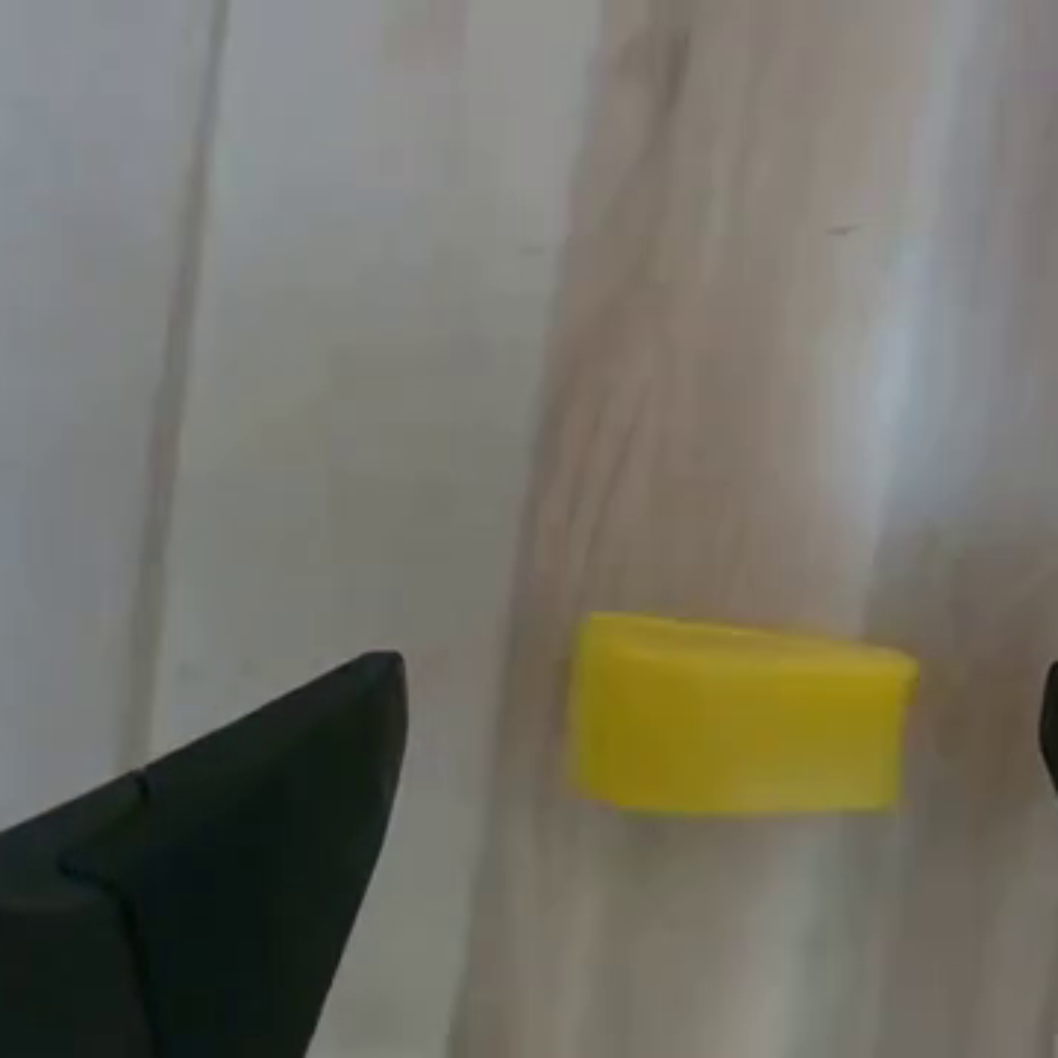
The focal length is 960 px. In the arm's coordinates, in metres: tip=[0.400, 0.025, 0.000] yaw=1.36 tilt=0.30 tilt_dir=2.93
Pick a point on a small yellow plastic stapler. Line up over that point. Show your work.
Small yellow plastic stapler: at (742, 715)
Where the gripper would land: (731, 694)
Error right in the image ≈ 0.000 m
Error up in the image ≈ -0.001 m
Image right, in the arm's axes = (cos(yaw), sin(yaw)) = (cos(1.36), sin(1.36)) = (0.209, 0.978)
Image up, in the arm's axes = (-sin(yaw), cos(yaw)) = (-0.978, 0.209)
Move = error right × image right + error up × image up = 0.000 × (0.209, 0.978) + (-0.001) × (-0.978, 0.209) = (0.001, 0.000) m
Goal = tip + move = (0.400, 0.025) + (0.001, 0.000) = (0.401, 0.025) m
Length of the move = √(0.001² + 0.000²) = 0.001 m
Lined up to begin with (within 0.02 m)? 0.001 < 0.02, so yes
